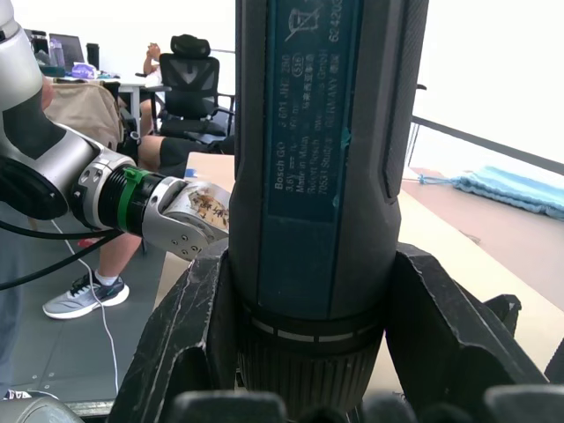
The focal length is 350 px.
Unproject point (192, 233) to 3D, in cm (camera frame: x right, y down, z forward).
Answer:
(-7.2, 1.8, 27.0)

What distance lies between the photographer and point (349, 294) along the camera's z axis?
0.070 m

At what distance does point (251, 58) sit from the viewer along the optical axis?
0.201 ft

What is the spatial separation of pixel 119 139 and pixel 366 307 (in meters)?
1.287

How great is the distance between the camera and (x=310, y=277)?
0.225 feet

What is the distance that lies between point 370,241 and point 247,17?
4.7 cm

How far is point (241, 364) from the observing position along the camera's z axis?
8.7 cm

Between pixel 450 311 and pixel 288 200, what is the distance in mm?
35

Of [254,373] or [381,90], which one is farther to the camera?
[254,373]

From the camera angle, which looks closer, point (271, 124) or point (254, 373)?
point (271, 124)

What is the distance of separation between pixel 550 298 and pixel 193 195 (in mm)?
377

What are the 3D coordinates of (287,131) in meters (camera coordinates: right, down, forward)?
(0.000, -0.014, 0.062)

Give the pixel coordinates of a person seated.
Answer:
(168, 151)

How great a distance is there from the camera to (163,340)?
0.195 feet

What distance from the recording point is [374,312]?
0.248ft

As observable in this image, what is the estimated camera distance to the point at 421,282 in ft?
0.220

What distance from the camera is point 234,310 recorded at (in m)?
0.080
